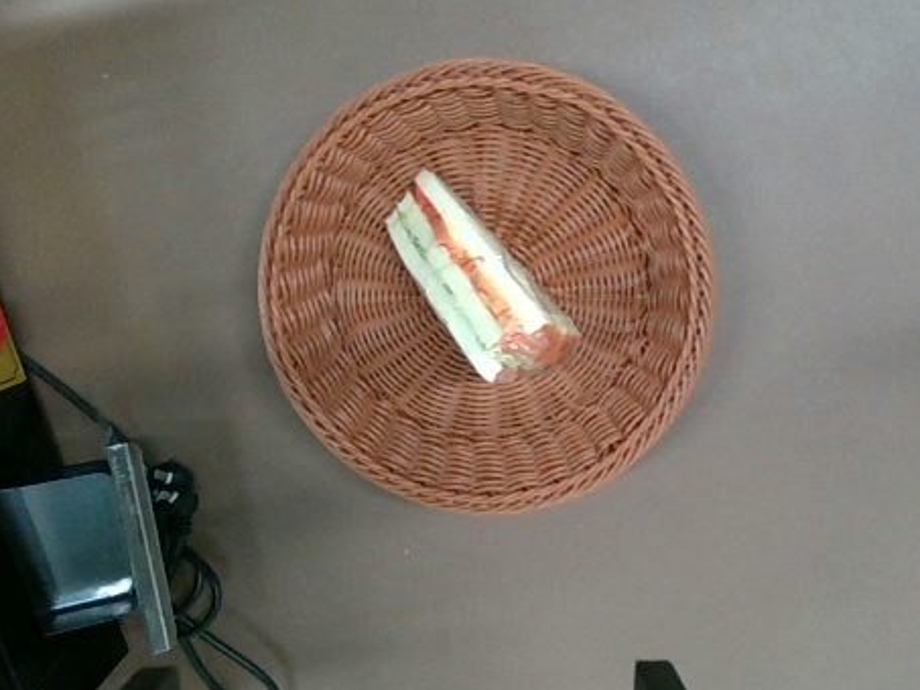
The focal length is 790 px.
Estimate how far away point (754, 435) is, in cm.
57.9
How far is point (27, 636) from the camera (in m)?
0.52
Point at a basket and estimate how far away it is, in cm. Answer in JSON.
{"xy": [622, 228], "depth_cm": 53.3}
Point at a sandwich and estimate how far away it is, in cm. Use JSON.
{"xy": [476, 283], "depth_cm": 45.5}
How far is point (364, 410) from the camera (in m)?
0.55
